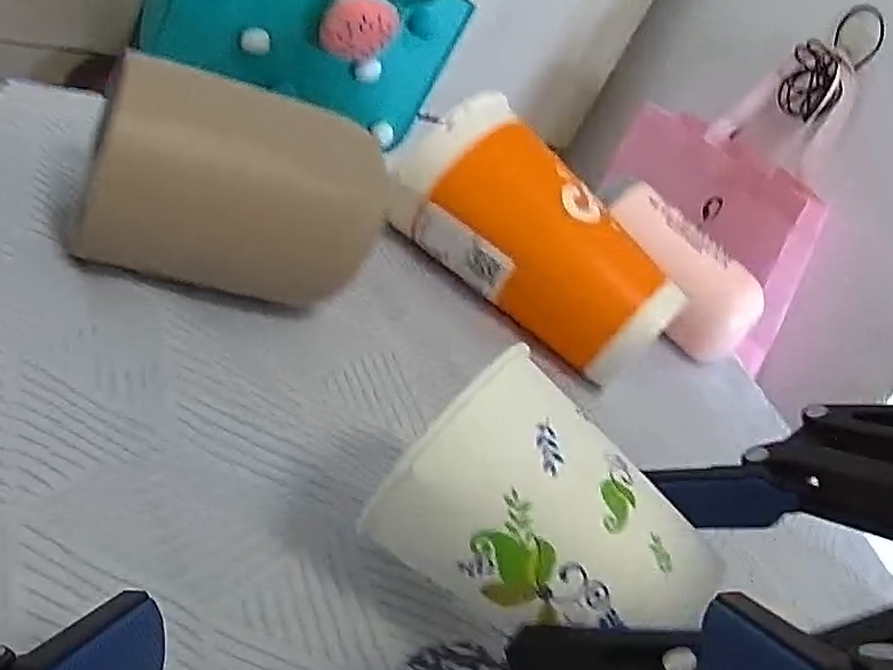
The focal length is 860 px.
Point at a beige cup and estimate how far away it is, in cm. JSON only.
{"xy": [228, 187], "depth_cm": 26.9}
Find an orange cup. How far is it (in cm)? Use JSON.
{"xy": [495, 207], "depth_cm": 36.7}
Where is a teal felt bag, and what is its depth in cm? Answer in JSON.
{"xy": [291, 0], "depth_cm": 69.4}
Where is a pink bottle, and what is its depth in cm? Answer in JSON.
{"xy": [724, 305], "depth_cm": 44.7}
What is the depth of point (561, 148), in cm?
129.5
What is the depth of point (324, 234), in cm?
29.4
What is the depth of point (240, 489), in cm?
24.9
